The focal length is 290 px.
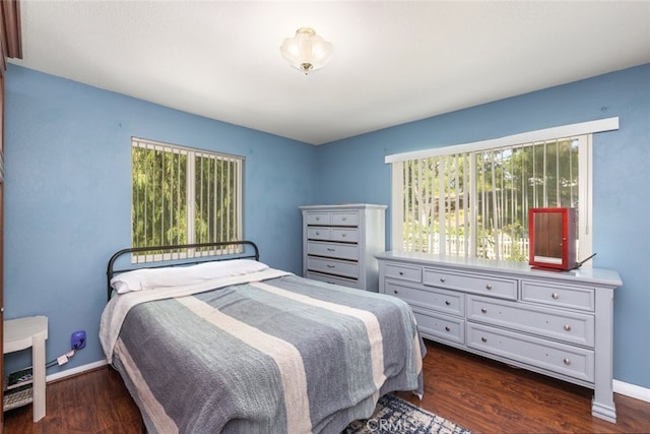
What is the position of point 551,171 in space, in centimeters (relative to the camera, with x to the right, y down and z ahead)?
(207, -42, 268)

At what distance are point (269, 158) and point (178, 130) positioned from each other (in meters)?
1.22

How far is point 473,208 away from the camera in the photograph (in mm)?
3166

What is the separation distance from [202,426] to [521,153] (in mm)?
3270

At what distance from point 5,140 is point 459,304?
12.9 feet

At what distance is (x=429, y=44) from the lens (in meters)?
1.97

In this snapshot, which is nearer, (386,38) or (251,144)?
(386,38)

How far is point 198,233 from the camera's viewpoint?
11.1ft

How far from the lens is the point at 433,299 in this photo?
2.87m

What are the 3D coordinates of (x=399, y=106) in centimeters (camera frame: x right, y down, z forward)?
(79, -117, 311)

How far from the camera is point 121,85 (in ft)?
8.48

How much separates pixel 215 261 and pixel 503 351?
290 centimetres

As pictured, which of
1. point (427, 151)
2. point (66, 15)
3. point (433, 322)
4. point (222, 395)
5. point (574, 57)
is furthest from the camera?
point (427, 151)

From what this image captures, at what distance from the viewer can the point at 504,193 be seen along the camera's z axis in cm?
297

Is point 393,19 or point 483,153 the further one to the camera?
point 483,153

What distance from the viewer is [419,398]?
85.2 inches

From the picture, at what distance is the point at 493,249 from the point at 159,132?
3660mm

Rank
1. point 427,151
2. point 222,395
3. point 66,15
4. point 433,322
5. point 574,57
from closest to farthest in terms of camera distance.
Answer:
point 222,395 → point 66,15 → point 574,57 → point 433,322 → point 427,151

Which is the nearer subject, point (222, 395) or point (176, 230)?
point (222, 395)

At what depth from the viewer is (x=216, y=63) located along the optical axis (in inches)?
87.4

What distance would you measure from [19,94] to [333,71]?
2.44 meters

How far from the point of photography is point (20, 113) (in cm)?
228

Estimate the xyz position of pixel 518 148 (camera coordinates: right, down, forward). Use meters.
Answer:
(1.90, -0.67, 2.88)
